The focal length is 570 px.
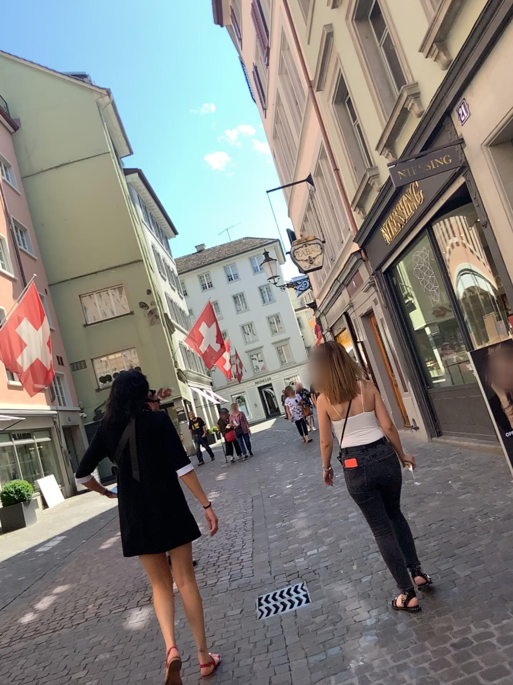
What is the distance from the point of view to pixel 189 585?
3152mm

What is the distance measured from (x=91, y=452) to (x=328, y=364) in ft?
4.71

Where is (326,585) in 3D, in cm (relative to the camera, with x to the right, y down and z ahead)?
(47, 167, 389)

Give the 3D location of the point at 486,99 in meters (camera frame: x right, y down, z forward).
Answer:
(1.82, -1.92, 4.54)

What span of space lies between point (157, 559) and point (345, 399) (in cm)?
137

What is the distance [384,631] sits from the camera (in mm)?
2982

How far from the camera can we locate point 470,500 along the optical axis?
187 inches

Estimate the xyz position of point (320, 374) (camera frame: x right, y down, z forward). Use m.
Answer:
(0.38, 0.20, 3.39)

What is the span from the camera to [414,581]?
3.17 m

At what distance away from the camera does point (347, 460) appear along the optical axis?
10.5 ft

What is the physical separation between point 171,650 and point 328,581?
1.36 meters

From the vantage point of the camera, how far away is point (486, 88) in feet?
14.9

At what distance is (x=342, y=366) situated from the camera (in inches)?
132

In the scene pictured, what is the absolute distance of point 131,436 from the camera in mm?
3123

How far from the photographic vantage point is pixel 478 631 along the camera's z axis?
8.79 feet
